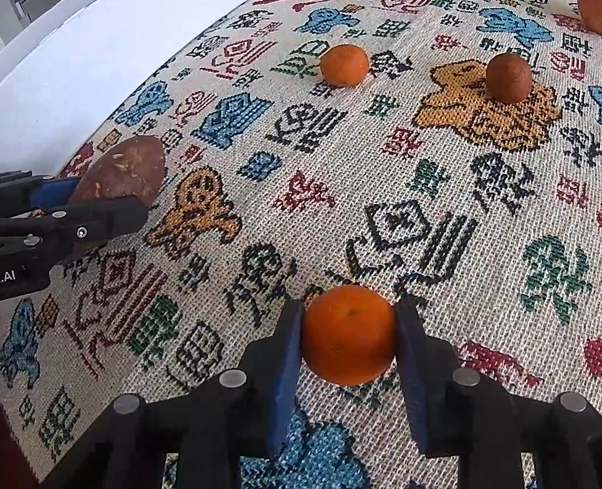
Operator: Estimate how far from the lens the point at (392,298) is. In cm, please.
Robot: 14.0
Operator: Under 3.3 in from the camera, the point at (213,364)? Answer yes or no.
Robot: no
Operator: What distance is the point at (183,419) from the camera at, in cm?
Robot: 7.3
